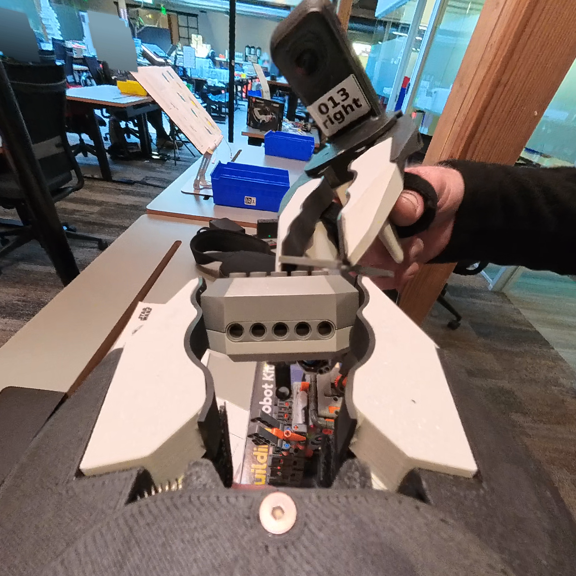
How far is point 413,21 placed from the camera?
500.7 centimetres

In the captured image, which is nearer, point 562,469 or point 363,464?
point 363,464

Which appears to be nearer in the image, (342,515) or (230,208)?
(342,515)

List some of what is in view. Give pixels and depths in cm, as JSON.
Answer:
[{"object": "printed kit box", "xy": [282, 425], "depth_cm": 30.2}, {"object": "stand", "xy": [180, 109], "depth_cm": 103.9}, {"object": "grey housing block", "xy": [279, 312], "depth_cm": 10.5}, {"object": "grey table", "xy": [54, 337], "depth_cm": 53.8}]

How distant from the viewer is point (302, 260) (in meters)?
0.14

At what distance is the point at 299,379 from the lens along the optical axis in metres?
0.36

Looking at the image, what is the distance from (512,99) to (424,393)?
0.94 meters

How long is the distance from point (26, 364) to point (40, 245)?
6.311 ft

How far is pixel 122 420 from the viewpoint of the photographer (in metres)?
0.07

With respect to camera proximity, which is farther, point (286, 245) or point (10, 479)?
point (286, 245)

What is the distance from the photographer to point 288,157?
1.84 meters

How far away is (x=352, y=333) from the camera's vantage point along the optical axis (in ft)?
0.35

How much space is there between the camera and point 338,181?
0.23m

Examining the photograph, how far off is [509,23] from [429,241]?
748mm

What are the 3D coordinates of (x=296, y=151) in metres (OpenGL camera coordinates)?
(0.045, 0.802, -1.816)

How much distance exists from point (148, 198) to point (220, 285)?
10.833 feet

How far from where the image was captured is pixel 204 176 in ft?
4.24

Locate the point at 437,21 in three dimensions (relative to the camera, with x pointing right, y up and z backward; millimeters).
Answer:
(1935, 3438, -4141)
